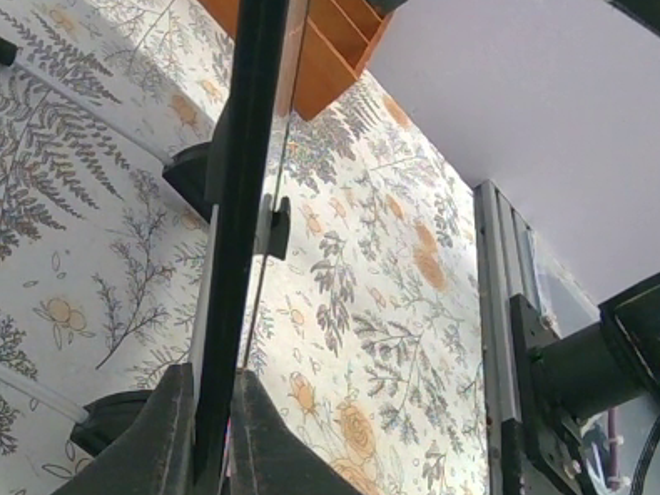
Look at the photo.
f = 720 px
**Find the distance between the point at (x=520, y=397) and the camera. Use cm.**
54.1 centimeters

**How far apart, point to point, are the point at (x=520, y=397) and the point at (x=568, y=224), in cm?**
38.4 centimeters

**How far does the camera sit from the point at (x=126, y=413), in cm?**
23.9 centimeters

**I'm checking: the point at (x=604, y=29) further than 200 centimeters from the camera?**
no

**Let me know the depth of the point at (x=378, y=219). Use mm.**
553 millimeters

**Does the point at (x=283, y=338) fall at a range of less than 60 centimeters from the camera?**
yes

